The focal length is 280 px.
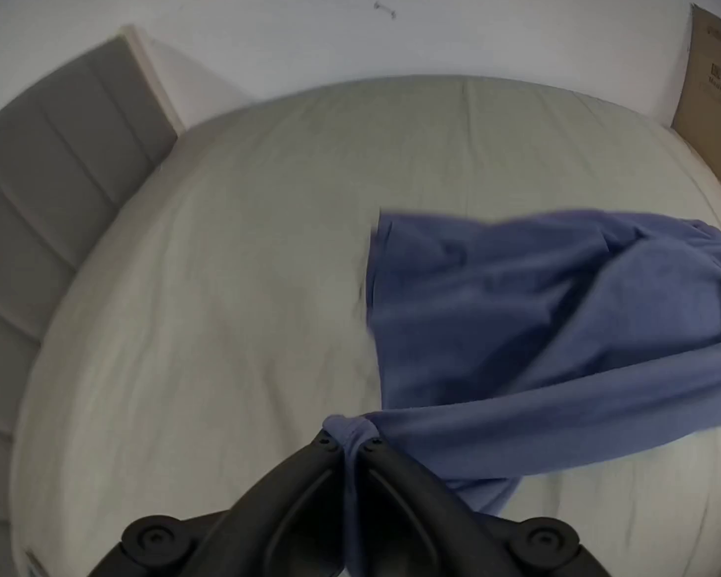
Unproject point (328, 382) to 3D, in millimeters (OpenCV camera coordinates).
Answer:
(-20, 59, 168)

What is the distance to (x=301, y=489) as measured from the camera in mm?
62

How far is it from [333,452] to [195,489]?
0.448 ft

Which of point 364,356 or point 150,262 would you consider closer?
point 364,356

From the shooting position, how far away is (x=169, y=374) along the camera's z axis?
0.609 feet

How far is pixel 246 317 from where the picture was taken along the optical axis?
0.206 m

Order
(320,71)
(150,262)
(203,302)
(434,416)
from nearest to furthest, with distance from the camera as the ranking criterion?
(434,416) → (203,302) → (150,262) → (320,71)

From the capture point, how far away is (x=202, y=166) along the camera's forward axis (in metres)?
0.397

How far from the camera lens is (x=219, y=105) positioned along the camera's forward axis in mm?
592

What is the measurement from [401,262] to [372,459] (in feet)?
0.495

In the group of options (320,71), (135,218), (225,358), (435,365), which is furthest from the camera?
(320,71)

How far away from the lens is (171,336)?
0.677 ft

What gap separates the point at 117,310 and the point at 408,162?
0.372 metres

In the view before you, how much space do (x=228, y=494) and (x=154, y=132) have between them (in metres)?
0.772

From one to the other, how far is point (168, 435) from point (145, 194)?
47.1 cm

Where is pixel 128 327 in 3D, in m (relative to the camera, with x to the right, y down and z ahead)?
(-0.240, 0.036, 0.223)

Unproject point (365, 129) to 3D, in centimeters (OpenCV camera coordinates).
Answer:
(0.9, -22.6, 36.0)

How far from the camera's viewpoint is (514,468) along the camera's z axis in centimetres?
11.7

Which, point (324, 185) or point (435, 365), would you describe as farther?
point (324, 185)

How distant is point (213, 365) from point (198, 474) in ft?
0.268

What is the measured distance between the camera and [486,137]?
0.313 meters

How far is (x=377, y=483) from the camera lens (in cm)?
7.1

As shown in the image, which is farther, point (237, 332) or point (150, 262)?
point (150, 262)
